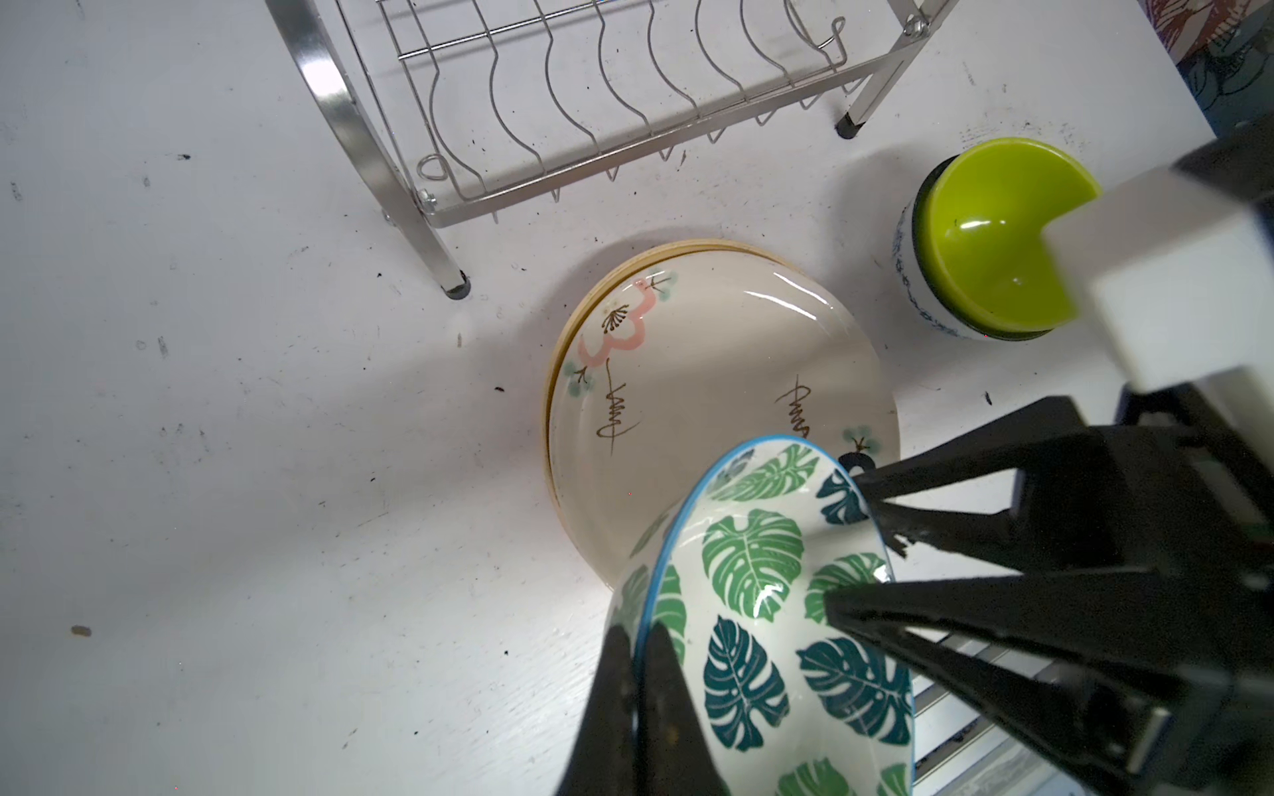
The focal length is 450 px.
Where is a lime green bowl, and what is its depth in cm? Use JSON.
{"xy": [992, 234], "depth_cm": 29.8}
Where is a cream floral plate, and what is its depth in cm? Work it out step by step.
Pixel: (710, 385)
Edge pixels: (554, 503), (841, 304)
Span in the image = sqrt((841 - 554)**2 + (503 - 304)**2) = 349 px
Actual span ~ 19.6 cm
Depth = focal length * actual span / span in the image = 450 * 19.6 / 349 = 25.3 cm
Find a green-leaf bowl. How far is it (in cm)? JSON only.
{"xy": [758, 621], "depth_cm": 17.0}
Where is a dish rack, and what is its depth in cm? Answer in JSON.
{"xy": [551, 90], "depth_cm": 31.0}
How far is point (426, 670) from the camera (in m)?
0.243
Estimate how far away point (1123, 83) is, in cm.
39.9
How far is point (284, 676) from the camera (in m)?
0.233
